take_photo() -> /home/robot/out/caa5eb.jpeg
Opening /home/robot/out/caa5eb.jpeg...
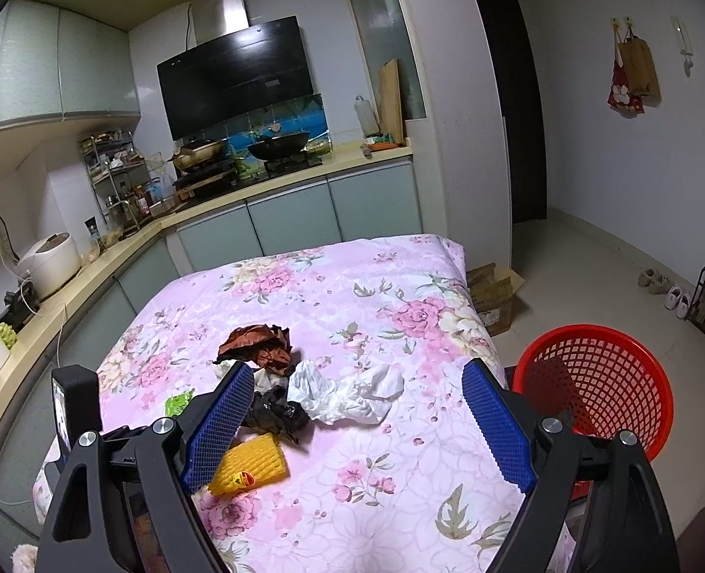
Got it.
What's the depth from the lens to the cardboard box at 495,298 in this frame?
Close to 1.110 m.
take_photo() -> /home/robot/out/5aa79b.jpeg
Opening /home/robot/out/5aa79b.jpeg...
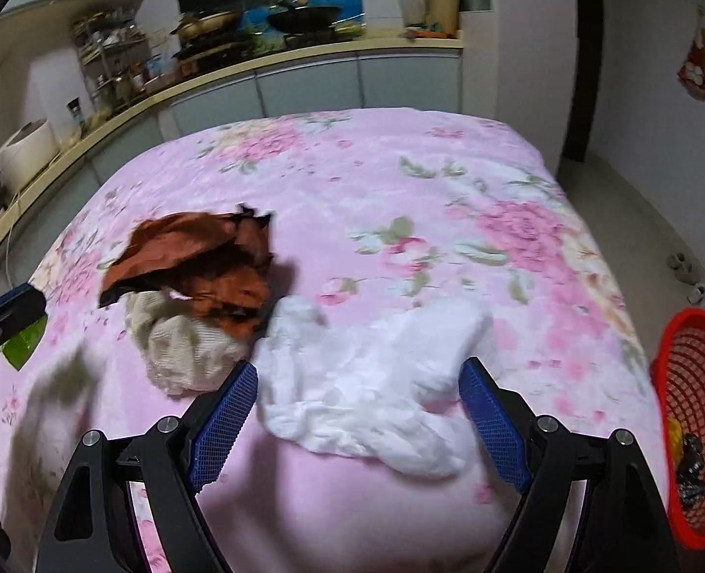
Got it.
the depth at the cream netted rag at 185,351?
I'd estimate 0.109 m.
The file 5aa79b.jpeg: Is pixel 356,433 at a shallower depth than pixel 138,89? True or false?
True.
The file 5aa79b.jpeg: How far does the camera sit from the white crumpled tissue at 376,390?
Somewhere near 0.110 m.
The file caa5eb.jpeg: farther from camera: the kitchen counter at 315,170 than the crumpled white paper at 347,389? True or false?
True.
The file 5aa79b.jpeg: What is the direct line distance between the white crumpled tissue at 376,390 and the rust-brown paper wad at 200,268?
The distance is about 0.087 m.
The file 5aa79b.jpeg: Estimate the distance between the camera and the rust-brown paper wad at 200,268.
The camera is 0.116 m from the rust-brown paper wad at 200,268.
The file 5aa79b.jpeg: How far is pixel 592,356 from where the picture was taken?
0.112 m, roughly.
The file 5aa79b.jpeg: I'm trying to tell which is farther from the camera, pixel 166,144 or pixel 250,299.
That's pixel 166,144.
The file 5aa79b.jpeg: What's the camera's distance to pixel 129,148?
It's 0.734 m away.
